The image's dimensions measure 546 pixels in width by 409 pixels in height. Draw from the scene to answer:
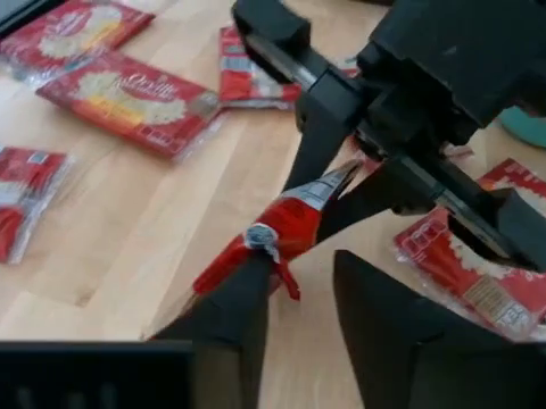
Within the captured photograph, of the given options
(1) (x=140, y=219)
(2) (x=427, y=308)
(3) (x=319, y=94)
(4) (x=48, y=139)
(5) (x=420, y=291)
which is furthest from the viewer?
(4) (x=48, y=139)

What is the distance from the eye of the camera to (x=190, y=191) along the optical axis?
307 millimetres

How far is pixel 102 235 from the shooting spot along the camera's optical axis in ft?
0.905

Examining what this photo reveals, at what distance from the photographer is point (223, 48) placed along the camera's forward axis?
0.416m

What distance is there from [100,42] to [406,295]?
0.451 meters

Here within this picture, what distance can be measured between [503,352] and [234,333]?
38mm

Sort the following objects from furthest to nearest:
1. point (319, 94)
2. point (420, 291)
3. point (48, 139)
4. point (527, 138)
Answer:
1. point (527, 138)
2. point (48, 139)
3. point (420, 291)
4. point (319, 94)

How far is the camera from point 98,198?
11.66 inches

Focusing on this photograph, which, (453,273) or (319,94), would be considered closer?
(319,94)

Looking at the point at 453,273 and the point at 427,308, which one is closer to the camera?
the point at 427,308

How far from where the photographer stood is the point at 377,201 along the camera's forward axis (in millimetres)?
168

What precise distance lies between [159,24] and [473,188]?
440mm

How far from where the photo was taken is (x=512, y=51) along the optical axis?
0.117m

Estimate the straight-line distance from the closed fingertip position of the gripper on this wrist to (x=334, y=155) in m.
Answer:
0.077

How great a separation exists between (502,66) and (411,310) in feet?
0.312

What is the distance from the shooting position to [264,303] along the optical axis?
0.089 metres

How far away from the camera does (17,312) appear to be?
0.773 feet

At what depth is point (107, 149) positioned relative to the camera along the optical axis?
33.0 cm

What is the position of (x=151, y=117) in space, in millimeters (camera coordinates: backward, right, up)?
(-339, -112, 80)

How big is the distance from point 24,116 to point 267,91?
0.776ft

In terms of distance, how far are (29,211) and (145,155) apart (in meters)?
0.102

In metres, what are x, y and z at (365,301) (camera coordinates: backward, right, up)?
(-0.079, 0.020, -0.021)

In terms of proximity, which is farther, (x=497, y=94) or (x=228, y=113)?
(x=228, y=113)

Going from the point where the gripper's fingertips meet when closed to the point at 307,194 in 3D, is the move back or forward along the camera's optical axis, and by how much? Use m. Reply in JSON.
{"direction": "forward", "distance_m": 0.026}

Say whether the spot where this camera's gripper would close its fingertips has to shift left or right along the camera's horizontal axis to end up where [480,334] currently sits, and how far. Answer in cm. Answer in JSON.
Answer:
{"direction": "right", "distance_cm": 2.6}

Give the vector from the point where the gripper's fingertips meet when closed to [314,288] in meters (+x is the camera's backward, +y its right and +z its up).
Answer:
(-0.153, 0.021, -0.039)

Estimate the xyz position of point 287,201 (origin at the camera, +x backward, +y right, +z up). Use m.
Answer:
(-0.127, 0.005, 0.001)
